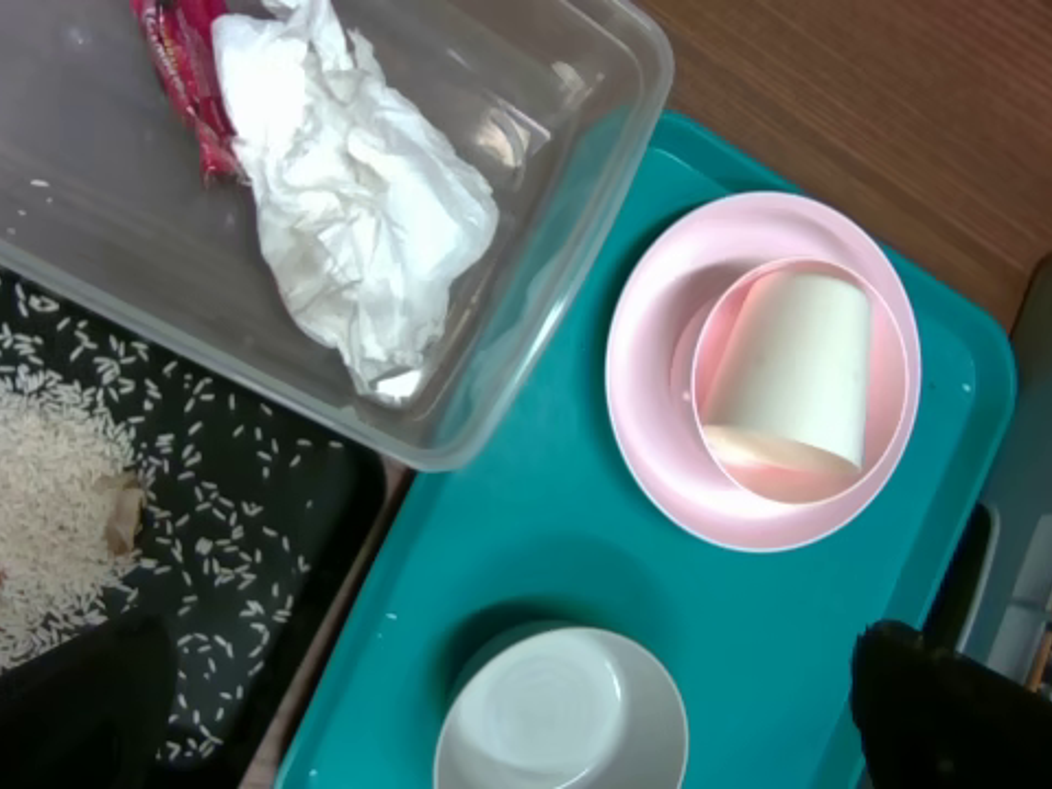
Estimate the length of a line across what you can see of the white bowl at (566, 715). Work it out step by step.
Physical span: about 11.5 cm
Opposite edges: (452, 707), (682, 707)
Span in the image = 682 - 452 = 230 px
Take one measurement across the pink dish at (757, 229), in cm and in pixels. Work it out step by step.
Physical span: about 18.8 cm
Opposite edges: (762, 193), (762, 551)
Span in the image = 551 - 193 = 358 px
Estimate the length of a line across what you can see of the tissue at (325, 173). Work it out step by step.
Physical span: about 14.2 cm
Opposite edges: (212, 40), (446, 316)
Span in the image = sqrt((446 - 212)^2 + (316 - 40)^2) = 362 px
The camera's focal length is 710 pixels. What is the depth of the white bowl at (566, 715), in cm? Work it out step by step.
Distance from the camera = focal length * physical span / span in the image = 710 * 11.5 / 230 = 35.5 cm
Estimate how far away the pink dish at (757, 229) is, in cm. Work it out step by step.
Distance from the camera = focal length * physical span / span in the image = 710 * 18.8 / 358 = 37.3 cm
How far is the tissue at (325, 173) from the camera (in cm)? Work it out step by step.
Distance from the camera = focal length * physical span / span in the image = 710 * 14.2 / 362 = 27.9 cm
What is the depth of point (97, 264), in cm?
30.6
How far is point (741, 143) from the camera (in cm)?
38.4
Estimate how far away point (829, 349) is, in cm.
32.0
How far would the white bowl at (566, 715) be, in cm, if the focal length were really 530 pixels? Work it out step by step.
Distance from the camera = focal length * physical span / span in the image = 530 * 11.5 / 230 = 26.5 cm
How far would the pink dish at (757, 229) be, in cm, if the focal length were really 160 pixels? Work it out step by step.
Distance from the camera = focal length * physical span / span in the image = 160 * 18.8 / 358 = 8.4 cm
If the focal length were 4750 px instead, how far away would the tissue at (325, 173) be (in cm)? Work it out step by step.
Distance from the camera = focal length * physical span / span in the image = 4750 * 14.2 / 362 = 186.3 cm
